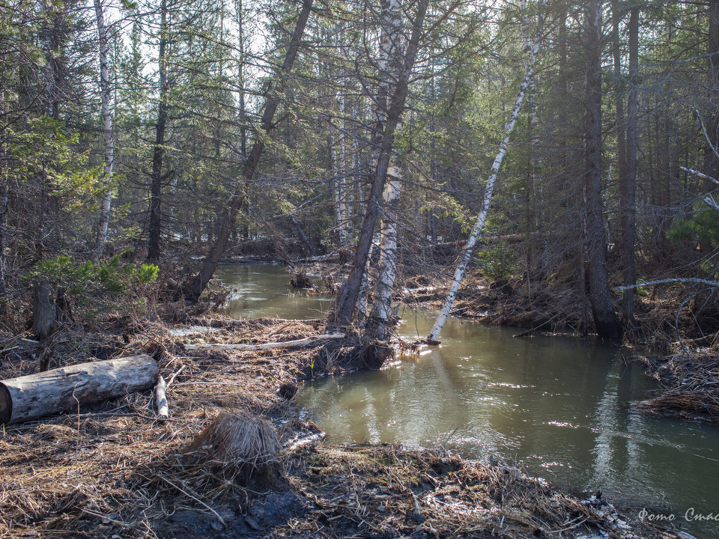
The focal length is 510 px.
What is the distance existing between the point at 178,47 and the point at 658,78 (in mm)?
13099

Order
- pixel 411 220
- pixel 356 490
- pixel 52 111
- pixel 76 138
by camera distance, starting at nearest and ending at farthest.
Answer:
pixel 356 490, pixel 76 138, pixel 411 220, pixel 52 111

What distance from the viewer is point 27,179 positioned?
9676mm

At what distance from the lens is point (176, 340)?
29.0 feet

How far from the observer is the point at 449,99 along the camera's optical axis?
32.0ft

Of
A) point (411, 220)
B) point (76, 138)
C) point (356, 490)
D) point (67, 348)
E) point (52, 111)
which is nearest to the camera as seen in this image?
point (356, 490)

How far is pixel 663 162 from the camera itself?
19139mm

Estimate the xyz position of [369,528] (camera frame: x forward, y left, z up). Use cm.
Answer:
(397, -8, -202)

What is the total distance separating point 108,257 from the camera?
1431 cm

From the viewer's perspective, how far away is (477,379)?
371 inches

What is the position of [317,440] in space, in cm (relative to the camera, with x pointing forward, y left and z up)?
(623, 51, -208)

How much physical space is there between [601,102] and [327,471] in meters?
11.2

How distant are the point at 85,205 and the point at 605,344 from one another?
12014mm

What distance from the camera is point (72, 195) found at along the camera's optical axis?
9.46 metres

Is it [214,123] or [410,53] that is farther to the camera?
[214,123]

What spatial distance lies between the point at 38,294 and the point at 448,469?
21.5ft

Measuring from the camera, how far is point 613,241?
44.9ft

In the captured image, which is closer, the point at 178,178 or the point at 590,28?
the point at 590,28

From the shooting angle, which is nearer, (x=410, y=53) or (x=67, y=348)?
(x=67, y=348)

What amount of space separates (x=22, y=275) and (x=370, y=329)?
6250 mm

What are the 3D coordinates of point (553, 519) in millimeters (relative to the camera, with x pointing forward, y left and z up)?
(4319, -1656, -2133)

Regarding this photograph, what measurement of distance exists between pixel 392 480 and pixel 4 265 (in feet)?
25.7

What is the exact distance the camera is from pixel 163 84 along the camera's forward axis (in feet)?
48.8
